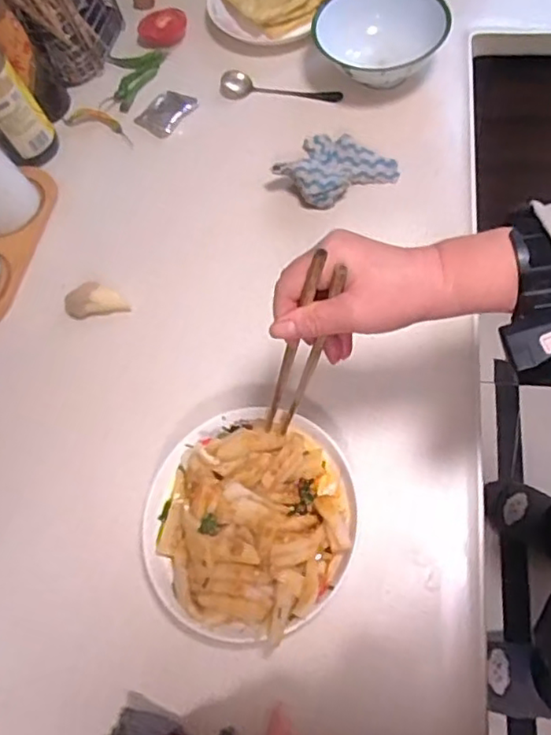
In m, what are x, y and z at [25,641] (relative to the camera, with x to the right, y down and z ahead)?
(-0.200, 0.215, 0.574)

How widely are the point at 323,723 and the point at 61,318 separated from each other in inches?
17.31

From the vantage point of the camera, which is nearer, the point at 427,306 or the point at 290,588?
the point at 427,306

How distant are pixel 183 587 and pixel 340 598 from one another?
0.12 m

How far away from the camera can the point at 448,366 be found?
58.0 centimetres

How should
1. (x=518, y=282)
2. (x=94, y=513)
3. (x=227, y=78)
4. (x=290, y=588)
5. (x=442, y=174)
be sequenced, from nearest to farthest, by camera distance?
(x=518, y=282) → (x=290, y=588) → (x=94, y=513) → (x=442, y=174) → (x=227, y=78)

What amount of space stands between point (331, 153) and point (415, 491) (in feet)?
1.17

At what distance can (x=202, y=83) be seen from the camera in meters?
0.77

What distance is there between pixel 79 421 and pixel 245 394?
0.17m

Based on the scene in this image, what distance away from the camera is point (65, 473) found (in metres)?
0.62

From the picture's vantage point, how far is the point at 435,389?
579 millimetres

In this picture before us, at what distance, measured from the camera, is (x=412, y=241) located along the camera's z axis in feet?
2.21

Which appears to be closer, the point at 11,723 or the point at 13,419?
the point at 11,723

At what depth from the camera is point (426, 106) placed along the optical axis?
0.71 m

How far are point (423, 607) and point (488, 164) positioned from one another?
0.79 m

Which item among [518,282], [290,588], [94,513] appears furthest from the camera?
[94,513]

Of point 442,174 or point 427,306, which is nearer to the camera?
point 427,306

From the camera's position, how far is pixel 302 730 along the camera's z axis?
0.52 meters

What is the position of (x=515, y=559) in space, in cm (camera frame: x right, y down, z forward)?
(49.6, 38.0, 131.6)

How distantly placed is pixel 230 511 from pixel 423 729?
0.22 m

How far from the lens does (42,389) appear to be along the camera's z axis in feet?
2.14

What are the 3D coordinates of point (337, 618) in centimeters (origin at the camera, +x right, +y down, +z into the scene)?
(5.2, 19.3, 53.4)

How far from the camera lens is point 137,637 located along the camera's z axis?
1.842ft
